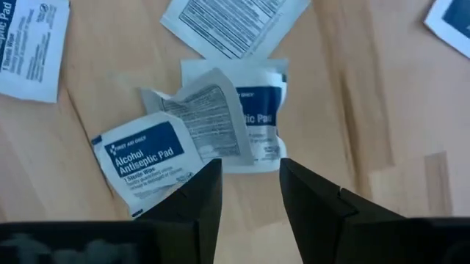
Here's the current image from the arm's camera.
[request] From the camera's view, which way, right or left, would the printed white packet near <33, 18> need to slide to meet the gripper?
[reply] Right.
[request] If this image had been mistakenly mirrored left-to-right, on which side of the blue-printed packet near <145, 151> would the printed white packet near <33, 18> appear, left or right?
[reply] Right.
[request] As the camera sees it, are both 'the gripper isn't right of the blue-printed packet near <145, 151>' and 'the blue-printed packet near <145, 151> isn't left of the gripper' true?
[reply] No.
